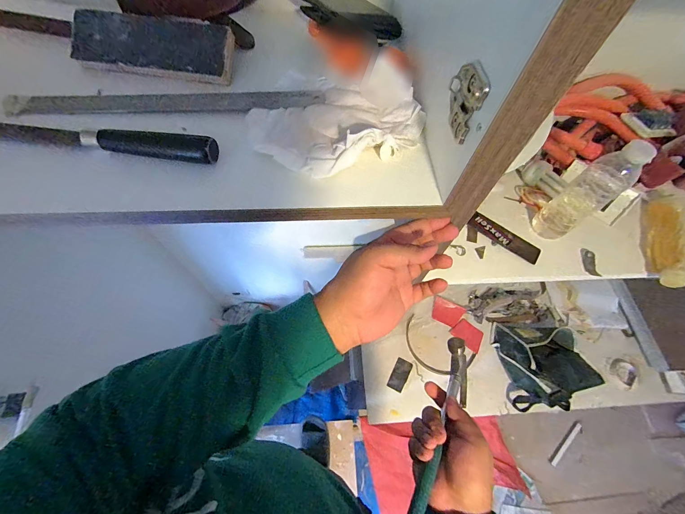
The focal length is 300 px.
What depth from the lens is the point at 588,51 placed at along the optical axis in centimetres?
16.7

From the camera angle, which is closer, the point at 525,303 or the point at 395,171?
the point at 395,171

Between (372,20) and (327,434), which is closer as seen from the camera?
(372,20)

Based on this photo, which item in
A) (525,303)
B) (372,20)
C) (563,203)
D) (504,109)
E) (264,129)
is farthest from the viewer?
(525,303)

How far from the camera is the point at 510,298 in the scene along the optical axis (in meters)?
1.089

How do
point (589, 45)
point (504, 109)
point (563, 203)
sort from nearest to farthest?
1. point (589, 45)
2. point (504, 109)
3. point (563, 203)

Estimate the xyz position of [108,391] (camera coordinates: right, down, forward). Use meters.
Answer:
(-0.190, 0.109, 0.241)

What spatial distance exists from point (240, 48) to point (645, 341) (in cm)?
149.5

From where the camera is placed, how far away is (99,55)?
1.098 ft

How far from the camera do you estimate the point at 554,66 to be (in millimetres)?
174

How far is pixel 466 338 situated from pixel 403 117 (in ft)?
2.947

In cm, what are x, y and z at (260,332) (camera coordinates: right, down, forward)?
(-7.1, 6.5, 25.6)

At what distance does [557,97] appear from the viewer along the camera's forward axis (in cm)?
19.2

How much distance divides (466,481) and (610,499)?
2.332 m

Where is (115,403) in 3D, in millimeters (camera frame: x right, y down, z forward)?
(-180, 116, 236)

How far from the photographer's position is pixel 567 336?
3.104 feet

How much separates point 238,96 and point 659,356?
1.471 m

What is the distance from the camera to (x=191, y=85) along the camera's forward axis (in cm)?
35.7

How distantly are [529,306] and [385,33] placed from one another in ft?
3.486

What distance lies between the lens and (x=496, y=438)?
1590 millimetres

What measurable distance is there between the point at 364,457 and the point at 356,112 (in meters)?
1.732

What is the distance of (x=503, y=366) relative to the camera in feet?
3.239
